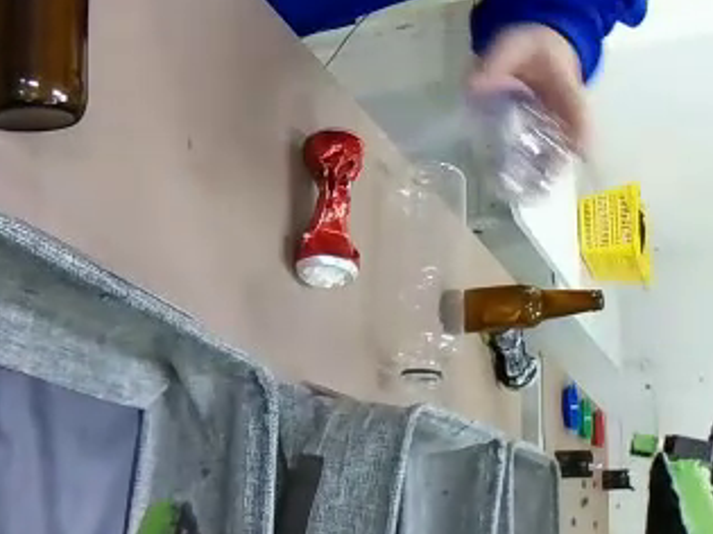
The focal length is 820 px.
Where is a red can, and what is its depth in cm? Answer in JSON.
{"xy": [331, 204], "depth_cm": 65.6}
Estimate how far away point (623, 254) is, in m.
2.493
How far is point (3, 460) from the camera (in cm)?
36.4
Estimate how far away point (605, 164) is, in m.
3.054
